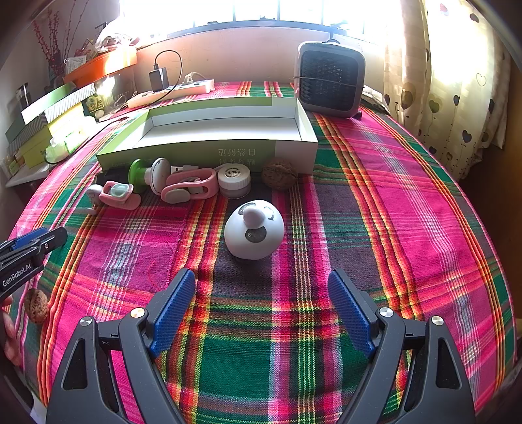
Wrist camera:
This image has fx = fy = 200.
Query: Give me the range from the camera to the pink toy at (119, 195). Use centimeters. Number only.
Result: 14.2
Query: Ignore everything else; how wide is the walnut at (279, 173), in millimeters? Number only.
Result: 28
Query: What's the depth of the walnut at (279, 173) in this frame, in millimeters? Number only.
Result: 159
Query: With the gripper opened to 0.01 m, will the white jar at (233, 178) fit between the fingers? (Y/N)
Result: N
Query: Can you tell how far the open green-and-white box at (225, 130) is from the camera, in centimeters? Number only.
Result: 25.0
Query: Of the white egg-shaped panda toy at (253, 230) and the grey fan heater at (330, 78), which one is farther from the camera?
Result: grey fan heater
